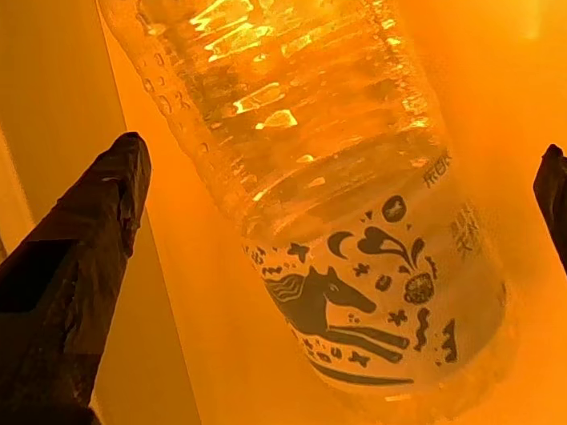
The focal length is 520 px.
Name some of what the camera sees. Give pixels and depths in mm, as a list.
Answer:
- bottle (303, 141): 123 mm

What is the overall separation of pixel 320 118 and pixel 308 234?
0.092 ft

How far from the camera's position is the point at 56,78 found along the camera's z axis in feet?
0.498

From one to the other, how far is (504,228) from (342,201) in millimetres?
77

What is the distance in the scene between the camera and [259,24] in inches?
4.61

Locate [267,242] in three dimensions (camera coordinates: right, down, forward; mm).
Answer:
(-4, 7, 132)

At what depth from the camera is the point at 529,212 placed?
16.5cm

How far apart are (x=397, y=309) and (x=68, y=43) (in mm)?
124

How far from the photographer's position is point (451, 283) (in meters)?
0.131

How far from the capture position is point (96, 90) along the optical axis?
0.559 feet

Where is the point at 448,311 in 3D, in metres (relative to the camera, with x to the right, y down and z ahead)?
(0.042, 0.025, 0.132)

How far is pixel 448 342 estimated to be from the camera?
0.134 meters

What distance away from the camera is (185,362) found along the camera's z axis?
0.768 ft

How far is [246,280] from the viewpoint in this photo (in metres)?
0.207

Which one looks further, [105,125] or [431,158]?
[105,125]
